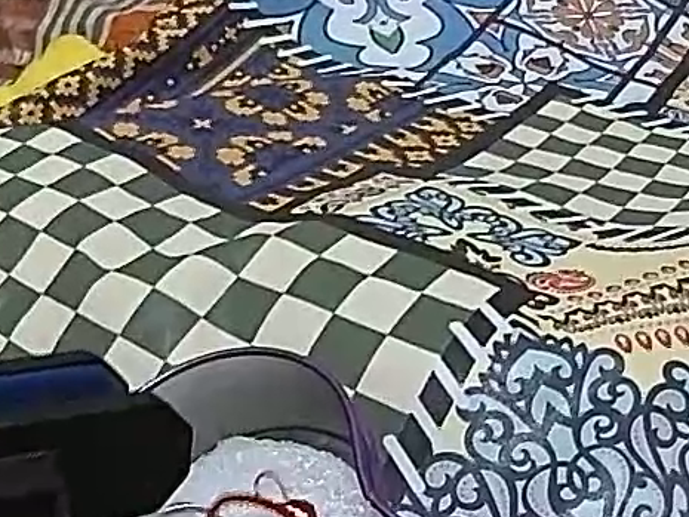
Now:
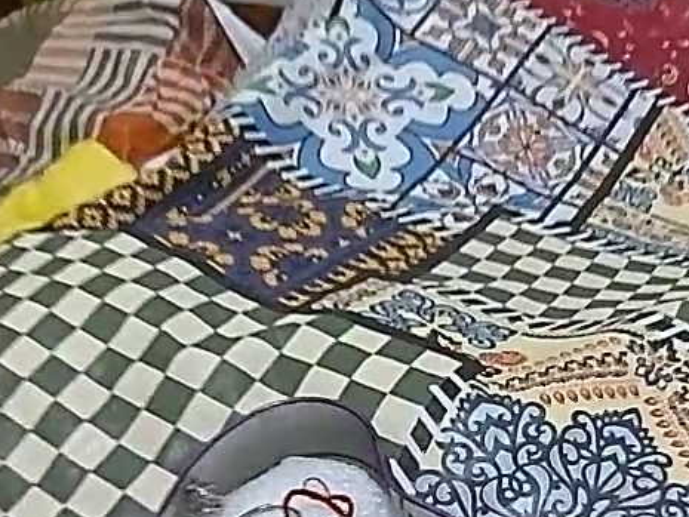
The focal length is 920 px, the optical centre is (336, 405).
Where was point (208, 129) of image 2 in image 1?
[182, 0]
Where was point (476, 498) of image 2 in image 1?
[517, 499]
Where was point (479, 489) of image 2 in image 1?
[522, 485]
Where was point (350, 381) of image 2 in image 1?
[333, 317]
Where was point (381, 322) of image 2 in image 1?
[386, 230]
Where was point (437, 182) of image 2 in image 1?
[475, 57]
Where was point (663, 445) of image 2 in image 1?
out of view
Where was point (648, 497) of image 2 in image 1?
out of view
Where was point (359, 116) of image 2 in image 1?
out of view
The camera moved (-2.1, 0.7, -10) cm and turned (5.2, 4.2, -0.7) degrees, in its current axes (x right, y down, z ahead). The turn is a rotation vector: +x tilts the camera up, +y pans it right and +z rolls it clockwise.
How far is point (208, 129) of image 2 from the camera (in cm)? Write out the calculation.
Same point in image 1: (182, 0)
Lens distortion: too large to triangulate
Depth ≈ 45.7 cm
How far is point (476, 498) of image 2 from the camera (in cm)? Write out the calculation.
Same point in image 1: (517, 499)
Lens distortion: small
With the camera's turn undone = (517, 499) rotated by (-5.2, -4.2, 0.7) degrees = (448, 585)
Shift in y = 585 - 498 = 87 px
Pixels from centre = 585 - 405 = 180 px
Depth = (focal length · move down - pixels from centre · move ahead) / shift = (920 · 0.7 - 180 · (-10)) / 87 = (644 - (-1800)) / 87 = 2444 / 87 = 28.1 cm
